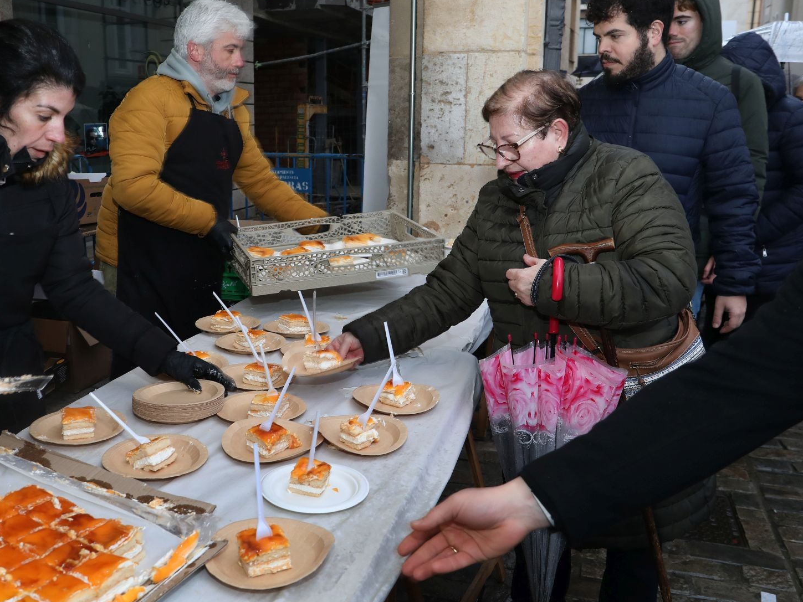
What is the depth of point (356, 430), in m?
2.12
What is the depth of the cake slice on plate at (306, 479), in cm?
185.1
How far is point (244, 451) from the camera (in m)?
2.12
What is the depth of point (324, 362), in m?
2.65
